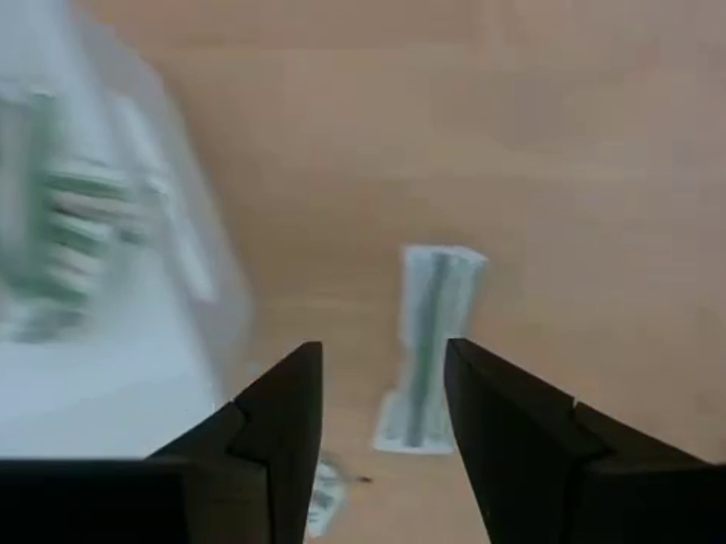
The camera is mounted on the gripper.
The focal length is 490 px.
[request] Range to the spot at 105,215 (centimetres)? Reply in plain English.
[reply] The estimated depth of the spot at 105,215 from the camera is 17.0 centimetres.
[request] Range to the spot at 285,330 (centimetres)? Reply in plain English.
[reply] The estimated depth of the spot at 285,330 from the camera is 19.4 centimetres.
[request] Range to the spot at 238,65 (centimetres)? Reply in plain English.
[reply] The estimated depth of the spot at 238,65 from the camera is 17.2 centimetres.
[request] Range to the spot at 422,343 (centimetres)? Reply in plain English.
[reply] The estimated depth of the spot at 422,343 from the camera is 19.6 centimetres.
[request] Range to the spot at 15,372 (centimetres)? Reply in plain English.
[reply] The estimated depth of the spot at 15,372 from the camera is 19.5 centimetres.
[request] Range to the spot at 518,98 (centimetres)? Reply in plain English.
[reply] The estimated depth of the spot at 518,98 from the camera is 17.6 centimetres.
